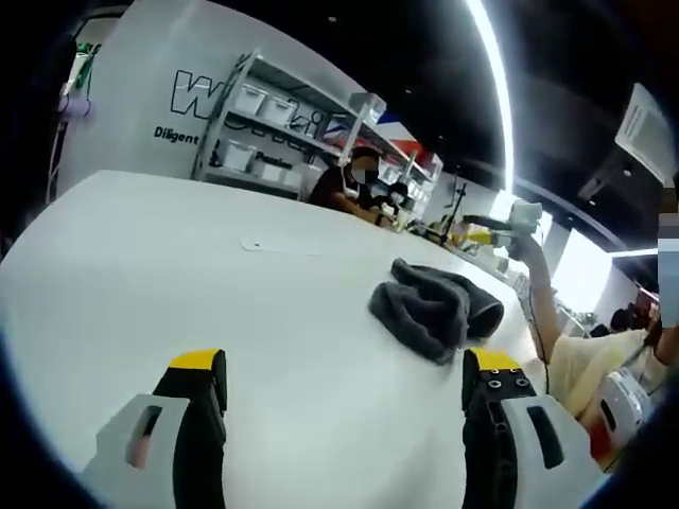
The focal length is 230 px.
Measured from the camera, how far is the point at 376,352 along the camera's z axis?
23.9 cm

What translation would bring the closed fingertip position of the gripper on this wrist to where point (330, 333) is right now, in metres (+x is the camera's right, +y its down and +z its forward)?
(-0.012, 0.039, 0.121)

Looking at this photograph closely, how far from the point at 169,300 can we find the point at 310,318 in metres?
0.162

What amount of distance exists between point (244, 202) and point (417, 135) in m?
4.643

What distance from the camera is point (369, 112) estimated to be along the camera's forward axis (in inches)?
99.46

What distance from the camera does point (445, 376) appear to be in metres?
0.229

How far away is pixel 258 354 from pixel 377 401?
0.372 feet

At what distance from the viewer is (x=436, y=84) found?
86.22 inches

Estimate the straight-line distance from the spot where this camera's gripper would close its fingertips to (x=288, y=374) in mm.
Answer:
79

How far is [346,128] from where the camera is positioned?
9.807 feet

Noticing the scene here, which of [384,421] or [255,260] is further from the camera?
[255,260]

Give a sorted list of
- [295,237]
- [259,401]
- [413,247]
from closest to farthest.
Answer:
1. [259,401]
2. [295,237]
3. [413,247]

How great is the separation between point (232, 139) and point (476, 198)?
19.173 feet

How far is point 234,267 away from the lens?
0.953 ft

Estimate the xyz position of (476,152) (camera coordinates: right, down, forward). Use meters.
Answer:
(2.773, -2.129, 3.713)

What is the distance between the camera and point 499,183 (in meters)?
4.729

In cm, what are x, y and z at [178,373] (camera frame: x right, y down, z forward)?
(-7.3, 5.3, 6.9)

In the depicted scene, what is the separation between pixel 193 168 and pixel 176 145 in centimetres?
34.1

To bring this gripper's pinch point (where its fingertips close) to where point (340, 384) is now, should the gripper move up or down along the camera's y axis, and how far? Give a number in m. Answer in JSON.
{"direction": "down", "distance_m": 0.065}

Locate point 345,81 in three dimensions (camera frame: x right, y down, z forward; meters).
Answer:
(0.031, -2.559, 2.591)

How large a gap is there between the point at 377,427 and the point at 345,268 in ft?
1.118

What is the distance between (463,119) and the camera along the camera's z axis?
2805 mm

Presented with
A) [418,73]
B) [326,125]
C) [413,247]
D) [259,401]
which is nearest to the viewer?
[259,401]

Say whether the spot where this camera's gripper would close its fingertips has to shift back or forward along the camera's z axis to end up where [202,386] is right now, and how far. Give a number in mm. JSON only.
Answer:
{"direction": "back", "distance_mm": 58}

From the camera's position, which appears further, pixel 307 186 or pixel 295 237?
pixel 307 186

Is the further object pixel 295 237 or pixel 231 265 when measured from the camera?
pixel 295 237

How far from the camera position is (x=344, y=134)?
9.798 feet
